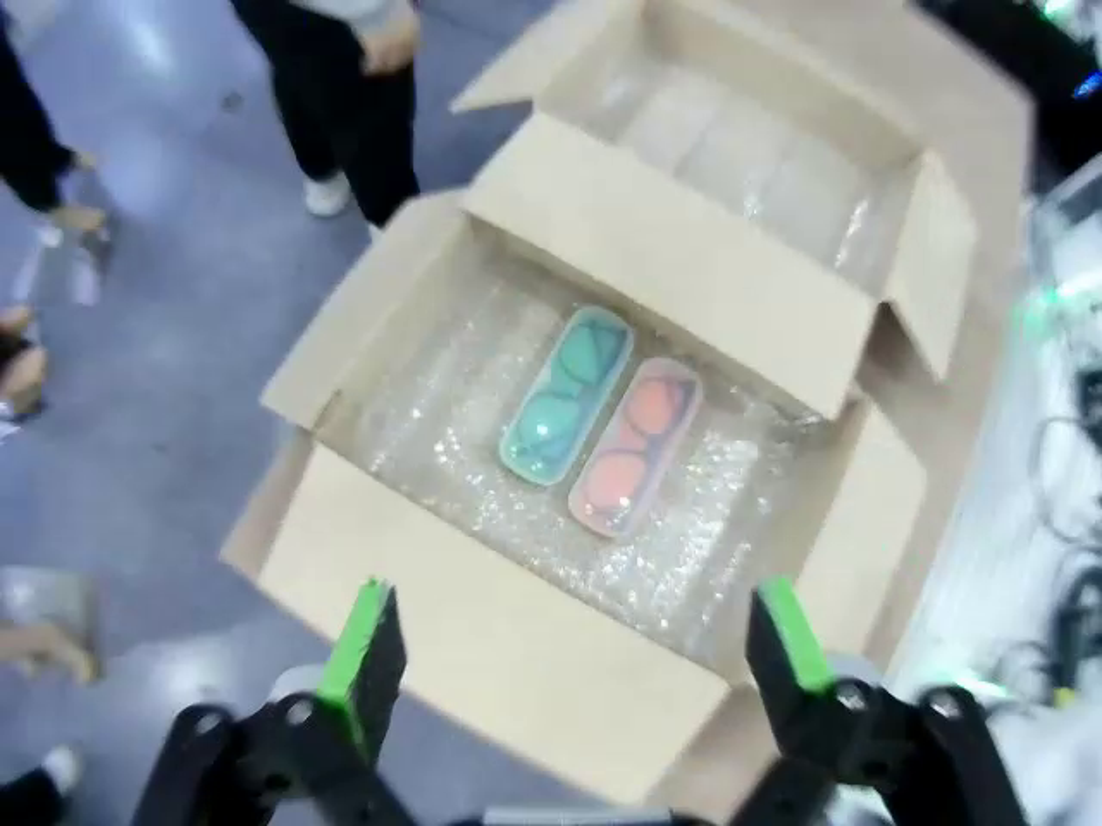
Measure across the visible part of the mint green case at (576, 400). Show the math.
Physical span ≈ 6.2 cm
Edges: (537, 379), (600, 413)
Apparent span = √((600 - 537)² + (413 - 379)²) = 72 px
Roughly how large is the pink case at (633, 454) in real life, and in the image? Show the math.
Physical span ≈ 17.3 cm
Edges: (591, 531), (683, 365)
Apparent span = √((683 - 591)² + (531 - 365)²) = 190 px
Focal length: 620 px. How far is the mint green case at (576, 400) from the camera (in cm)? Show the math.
Distance from the camera = focal length × physical span / apparent span = 620 × 6.2 / 72 = 53.4 cm
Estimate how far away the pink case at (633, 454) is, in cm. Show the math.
Distance from the camera = focal length × physical span / apparent span = 620 × 17.3 / 190 = 56.5 cm
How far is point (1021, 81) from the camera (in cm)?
135.9
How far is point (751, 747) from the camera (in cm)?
51.1
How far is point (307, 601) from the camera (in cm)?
45.8
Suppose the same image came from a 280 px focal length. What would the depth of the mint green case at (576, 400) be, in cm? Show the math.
Distance from the camera = focal length × physical span / apparent span = 280 × 6.2 / 72 = 24.1 cm
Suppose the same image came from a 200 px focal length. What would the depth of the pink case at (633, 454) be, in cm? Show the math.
Distance from the camera = focal length × physical span / apparent span = 200 × 17.3 / 190 = 18.2 cm
